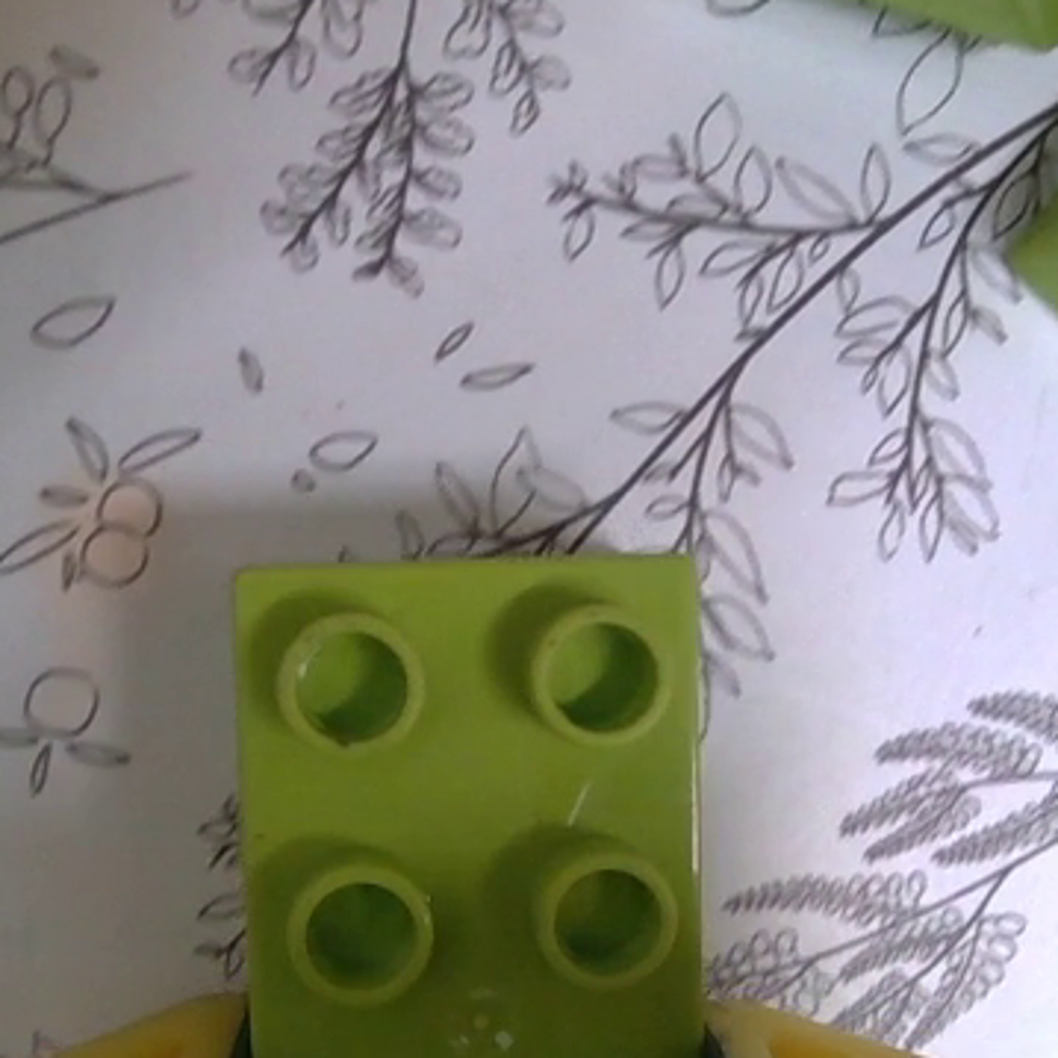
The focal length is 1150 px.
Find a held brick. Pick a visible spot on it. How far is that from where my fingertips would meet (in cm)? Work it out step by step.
Where the fingertips would meet: pixel (480, 1055), depth ≈ 9.4 cm
Held brick: pixel (481, 929), depth ≈ 7.9 cm
Forward = object depth − fingertip depth = 7.9 − 9.4 = -1.5 cm
Right of the fingertips ≈ 0.0 cm
Down from the fingertips ≈ -1.4 cm
Straight-line distance = √(forward² + right² + down²) = √((-1.5)² + 0.0² + (-1.4)²) = 2.1 cm
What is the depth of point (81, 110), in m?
0.091
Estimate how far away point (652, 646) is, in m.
0.076
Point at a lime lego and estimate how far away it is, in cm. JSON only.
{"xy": [473, 870], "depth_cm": 7.8}
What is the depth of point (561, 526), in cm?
9.6
